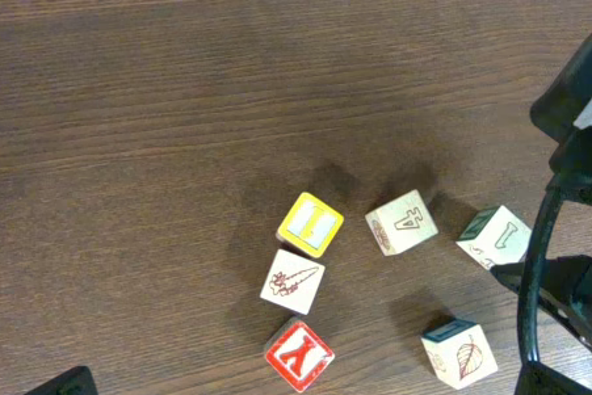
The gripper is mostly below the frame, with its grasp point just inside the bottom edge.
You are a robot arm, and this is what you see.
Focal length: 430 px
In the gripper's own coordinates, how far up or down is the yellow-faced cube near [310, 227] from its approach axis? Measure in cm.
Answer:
down 3.4 centimeters
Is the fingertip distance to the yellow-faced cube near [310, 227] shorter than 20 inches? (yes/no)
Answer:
yes
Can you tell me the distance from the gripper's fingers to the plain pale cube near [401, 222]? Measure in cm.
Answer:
around 17.9 centimeters
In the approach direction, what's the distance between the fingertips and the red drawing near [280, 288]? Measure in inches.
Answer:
around 5.4 inches
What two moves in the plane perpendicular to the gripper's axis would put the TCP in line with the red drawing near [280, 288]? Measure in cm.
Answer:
left 1.7 centimeters / down 6.3 centimeters
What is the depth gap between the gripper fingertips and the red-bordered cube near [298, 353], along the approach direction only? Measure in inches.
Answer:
around 4.7 inches
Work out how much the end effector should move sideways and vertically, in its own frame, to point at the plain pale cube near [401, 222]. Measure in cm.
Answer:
right 5.5 centimeters / down 3.4 centimeters
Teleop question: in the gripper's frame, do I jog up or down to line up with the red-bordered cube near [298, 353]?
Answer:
down
